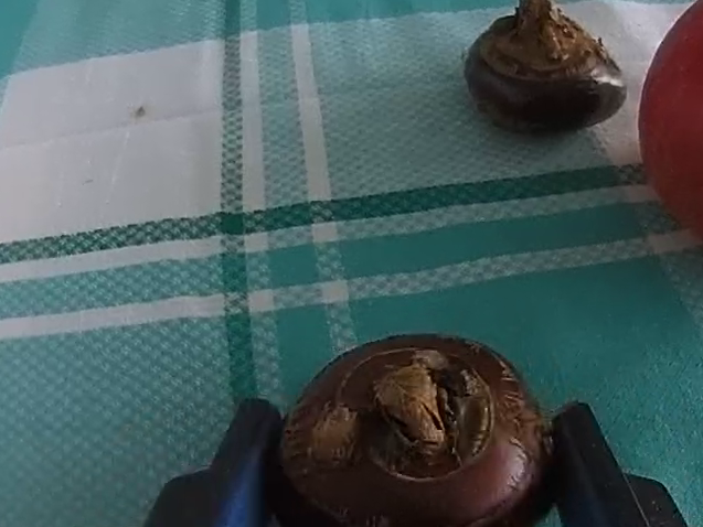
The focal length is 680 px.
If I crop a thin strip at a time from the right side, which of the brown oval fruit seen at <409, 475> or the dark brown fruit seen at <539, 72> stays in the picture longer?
The brown oval fruit
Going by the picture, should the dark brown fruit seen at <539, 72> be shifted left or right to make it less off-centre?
Left
